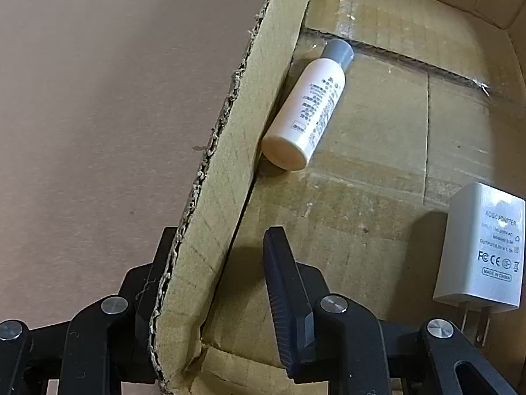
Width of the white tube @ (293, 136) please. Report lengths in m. Around 0.019 m, I'd say.
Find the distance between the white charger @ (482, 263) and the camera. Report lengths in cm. Somewhere near 9.8 cm.
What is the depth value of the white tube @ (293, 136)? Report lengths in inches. The camera is 5.1 in from the white tube @ (293, 136).
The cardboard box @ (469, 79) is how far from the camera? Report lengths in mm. It's about 169 mm away.
